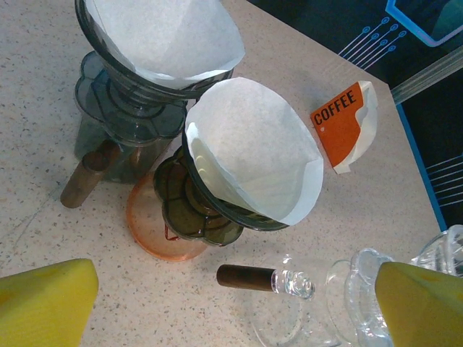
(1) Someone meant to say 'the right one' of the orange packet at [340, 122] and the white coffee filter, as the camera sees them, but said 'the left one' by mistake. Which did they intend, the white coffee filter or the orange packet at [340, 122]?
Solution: the orange packet
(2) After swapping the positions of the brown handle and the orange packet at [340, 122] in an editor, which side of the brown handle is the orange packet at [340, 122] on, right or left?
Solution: left
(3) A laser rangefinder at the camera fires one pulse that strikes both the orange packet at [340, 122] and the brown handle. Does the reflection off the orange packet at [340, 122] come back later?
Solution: yes
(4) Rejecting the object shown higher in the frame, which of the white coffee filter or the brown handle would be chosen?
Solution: the brown handle
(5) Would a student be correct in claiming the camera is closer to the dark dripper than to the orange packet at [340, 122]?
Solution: yes
